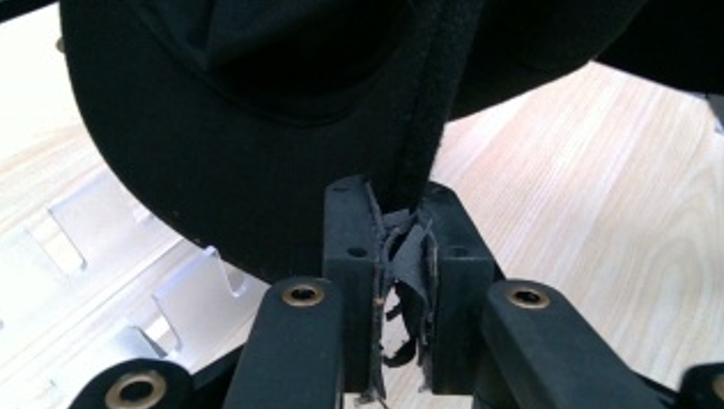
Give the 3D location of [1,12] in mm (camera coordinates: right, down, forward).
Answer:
(-701, -373, 931)

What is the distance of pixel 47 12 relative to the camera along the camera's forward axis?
448 millimetres

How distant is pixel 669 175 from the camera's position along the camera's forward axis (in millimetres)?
343

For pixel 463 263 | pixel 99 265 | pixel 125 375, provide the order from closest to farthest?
pixel 125 375
pixel 463 263
pixel 99 265

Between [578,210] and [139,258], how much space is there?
0.845 feet

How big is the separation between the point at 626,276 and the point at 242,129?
8.92 inches

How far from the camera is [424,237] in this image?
9.2cm

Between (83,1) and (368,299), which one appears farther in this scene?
(83,1)

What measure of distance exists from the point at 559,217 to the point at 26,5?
3.641 ft

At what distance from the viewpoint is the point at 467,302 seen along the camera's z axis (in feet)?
0.267

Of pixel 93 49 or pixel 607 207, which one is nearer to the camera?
pixel 93 49

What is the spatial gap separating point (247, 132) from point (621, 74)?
14.88 inches

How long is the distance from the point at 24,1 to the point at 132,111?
1.039m

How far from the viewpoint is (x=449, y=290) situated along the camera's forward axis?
0.081m

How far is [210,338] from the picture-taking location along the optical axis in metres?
0.214

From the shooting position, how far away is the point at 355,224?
9.2 centimetres

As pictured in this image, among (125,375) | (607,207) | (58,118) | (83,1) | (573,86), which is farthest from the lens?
(573,86)

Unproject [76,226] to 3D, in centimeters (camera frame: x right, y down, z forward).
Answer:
(-12.2, 0.9, 20.9)

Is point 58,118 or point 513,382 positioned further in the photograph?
point 58,118

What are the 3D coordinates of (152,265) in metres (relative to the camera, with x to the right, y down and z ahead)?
(-0.112, 0.033, 0.263)

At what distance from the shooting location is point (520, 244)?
29.2 cm

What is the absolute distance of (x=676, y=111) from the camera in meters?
0.398
